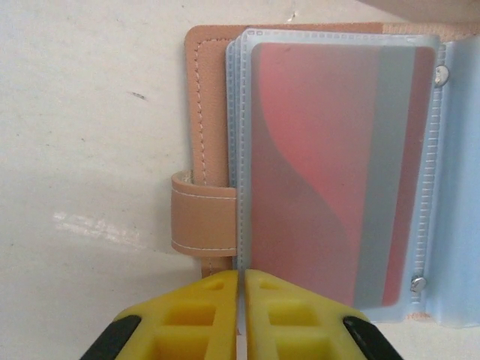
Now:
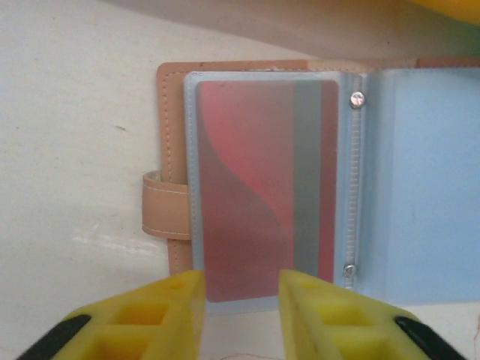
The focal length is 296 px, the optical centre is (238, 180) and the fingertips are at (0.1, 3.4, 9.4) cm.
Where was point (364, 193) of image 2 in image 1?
[441, 193]
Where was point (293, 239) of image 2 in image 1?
[360, 246]
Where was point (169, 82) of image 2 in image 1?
[202, 51]
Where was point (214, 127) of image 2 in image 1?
[272, 104]
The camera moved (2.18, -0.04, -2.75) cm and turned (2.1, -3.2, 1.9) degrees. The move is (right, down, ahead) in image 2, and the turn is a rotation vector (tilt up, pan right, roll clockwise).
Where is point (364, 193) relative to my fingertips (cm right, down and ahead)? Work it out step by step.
In image 1: (441, 193)
Lens distortion: small
With the camera's turn undone = (441, 193) rotated by (-2.1, 3.2, -1.9) degrees = (467, 197)
Disparity in x = 467 - 364 = 103 px
Pixels from centre = 467 - 238 = 229 px
Depth = (focal length * move right - pixels from centre * move ahead) / disparity = (296 * 2.18 - 229 * (-2.75)) / 103 = (645.28 - (-629.75)) / 103 = 1275.03 / 103 = 12.4 cm
Right of the camera = (x - centre x) * depth / focal length = (364 - 238) * 12.4 / 296 = 5.3 cm
Down from the camera = (y - centre y) * depth / focal length = (193 - 180) * 12.4 / 296 = 0.5 cm
From the fingertips = (right, down, depth) - fingertips = (5.3, 0.5, 12.4) - (0.1, 3.4, 9.4) = (5.2, -2.9, 3.0) cm
Would closing now pinch that exact spot? no
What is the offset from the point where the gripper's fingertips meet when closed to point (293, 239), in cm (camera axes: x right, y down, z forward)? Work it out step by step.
In image 1: (360, 246)
Lens distortion: small
With the camera's turn undone = (360, 246) rotated by (-2.1, 3.2, -1.9) degrees = (383, 255)
Disparity in x = 383 - 293 = 90 px
Pixels from centre = 383 - 238 = 145 px
Depth = (focal length * move right - pixels from centre * move ahead) / disparity = (296 * 2.18 - 145 * (-2.75)) / 90 = (645.28 - (-398.75)) / 90 = 1044.03 / 90 = 11.6 cm
Right of the camera = (x - centre x) * depth / focal length = (293 - 238) * 11.6 / 296 = 2.2 cm
Down from the camera = (y - centre y) * depth / focal length = (239 - 180) * 11.6 / 296 = 2.3 cm
From the fingertips = (right, down, depth) - fingertips = (2.2, 2.3, 11.6) - (0.1, 3.4, 9.4) = (2.1, -1.1, 2.2) cm
Would closing now pinch that exact spot? no
